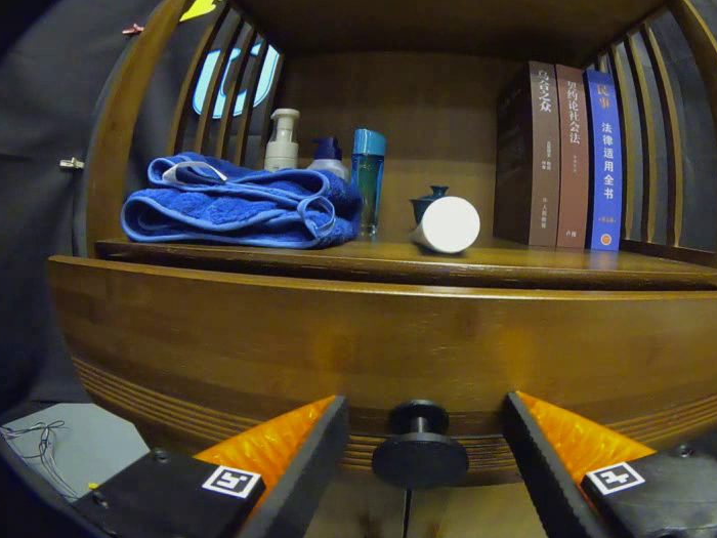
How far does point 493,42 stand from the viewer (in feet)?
1.245

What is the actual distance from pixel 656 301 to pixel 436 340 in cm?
10.9

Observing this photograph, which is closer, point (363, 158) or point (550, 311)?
point (550, 311)

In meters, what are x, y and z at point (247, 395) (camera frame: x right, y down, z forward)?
(-0.058, 0.071, 0.151)

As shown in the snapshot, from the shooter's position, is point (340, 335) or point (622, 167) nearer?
point (340, 335)

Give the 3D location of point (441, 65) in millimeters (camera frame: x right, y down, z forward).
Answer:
(120, -394, 452)

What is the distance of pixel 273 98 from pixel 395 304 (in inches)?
20.68

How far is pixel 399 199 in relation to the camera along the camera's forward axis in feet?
1.660

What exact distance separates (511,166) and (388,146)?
0.198 metres

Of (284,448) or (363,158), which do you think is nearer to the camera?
(284,448)

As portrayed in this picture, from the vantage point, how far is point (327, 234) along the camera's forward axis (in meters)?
0.210

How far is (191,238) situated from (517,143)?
37.9cm

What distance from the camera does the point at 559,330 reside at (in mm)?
122

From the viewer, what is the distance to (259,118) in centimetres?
48.5

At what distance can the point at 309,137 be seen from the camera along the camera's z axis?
51.1cm

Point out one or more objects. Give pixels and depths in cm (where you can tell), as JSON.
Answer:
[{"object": "small dark pot", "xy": [424, 202]}, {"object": "blue bottle", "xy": [367, 176], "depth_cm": 37.8}, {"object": "round black knob", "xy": [419, 447], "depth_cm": 10.2}, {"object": "white pump bottle", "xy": [283, 141], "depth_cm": 39.5}, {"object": "folded blue towel", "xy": [237, 204], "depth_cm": 21.5}, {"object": "countertop", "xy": [540, 266], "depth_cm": 15.7}]

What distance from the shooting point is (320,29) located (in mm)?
391

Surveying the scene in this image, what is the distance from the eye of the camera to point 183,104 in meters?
0.287
